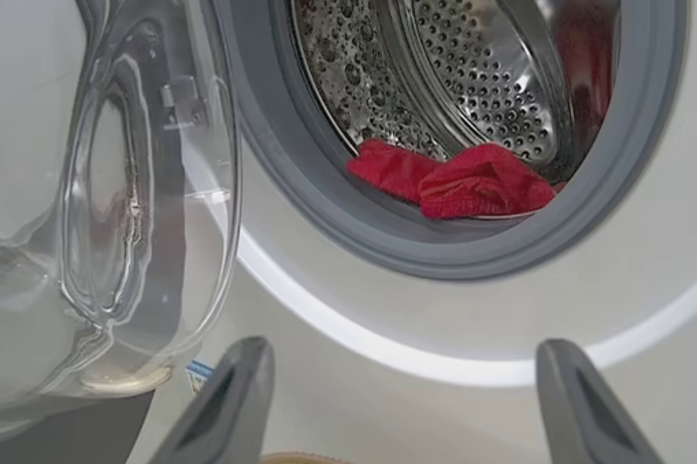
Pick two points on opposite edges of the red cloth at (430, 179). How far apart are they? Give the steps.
True size ≈ 13.6 cm
Opposite edges: (362, 179), (545, 181)
Size in pixels = √((545 - 362)² + (181 - 179)²) = 183 px
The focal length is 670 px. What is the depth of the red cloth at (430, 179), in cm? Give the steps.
Depth = focal length · true size / size in pixels = 670 · 13.6 / 183 = 49.8 cm
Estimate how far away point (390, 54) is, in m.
0.741
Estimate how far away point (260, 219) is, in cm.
53.1
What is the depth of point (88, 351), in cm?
25.3
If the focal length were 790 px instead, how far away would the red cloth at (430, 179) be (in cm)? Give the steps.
Depth = focal length · true size / size in pixels = 790 · 13.6 / 183 = 58.7 cm
